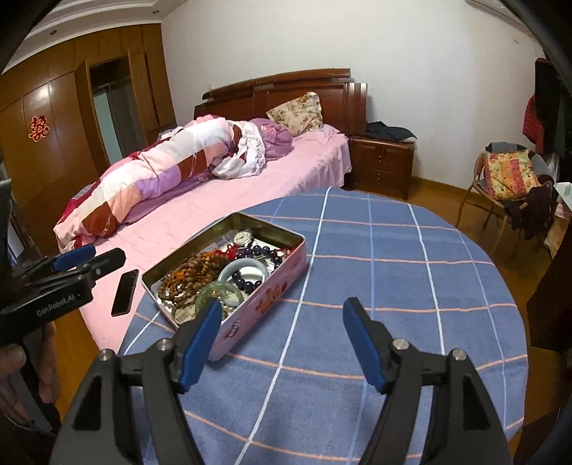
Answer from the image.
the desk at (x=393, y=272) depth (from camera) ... 27.9 cm.
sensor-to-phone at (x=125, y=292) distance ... 49.5 cm.
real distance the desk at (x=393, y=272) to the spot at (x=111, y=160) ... 386.2 cm.
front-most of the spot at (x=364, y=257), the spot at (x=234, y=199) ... The spot at (x=364, y=257).
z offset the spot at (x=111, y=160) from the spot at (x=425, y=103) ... 127.1 cm.
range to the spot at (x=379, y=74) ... 131.5 cm.
